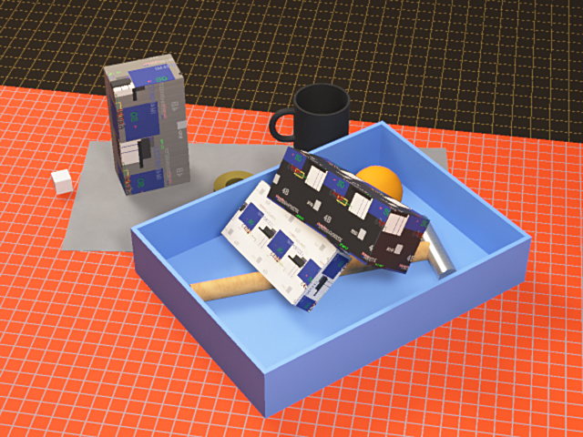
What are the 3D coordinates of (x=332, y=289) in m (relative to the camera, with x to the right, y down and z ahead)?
(0.052, 0.091, 1.569)

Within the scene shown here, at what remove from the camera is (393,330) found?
1468mm

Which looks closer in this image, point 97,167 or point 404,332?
point 404,332

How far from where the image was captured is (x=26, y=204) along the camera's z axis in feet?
5.590

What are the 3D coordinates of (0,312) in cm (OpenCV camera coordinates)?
(-36.2, 11.7, 154.3)

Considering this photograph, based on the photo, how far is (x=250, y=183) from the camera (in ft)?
5.336

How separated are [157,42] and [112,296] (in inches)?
85.34

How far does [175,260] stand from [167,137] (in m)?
0.178

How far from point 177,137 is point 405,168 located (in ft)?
1.040

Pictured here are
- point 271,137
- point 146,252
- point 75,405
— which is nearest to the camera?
point 75,405

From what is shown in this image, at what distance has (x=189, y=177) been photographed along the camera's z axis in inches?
68.33

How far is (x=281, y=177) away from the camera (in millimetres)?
1571

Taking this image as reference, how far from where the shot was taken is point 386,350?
1.484 meters

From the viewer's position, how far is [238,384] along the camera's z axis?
144.2 centimetres

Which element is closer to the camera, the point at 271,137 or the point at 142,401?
the point at 142,401

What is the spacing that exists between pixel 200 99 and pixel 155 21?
0.440 meters

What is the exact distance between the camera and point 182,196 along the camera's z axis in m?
1.717

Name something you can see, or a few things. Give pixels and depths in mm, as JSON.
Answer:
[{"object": "mug", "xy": [315, 125], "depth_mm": 1732}]
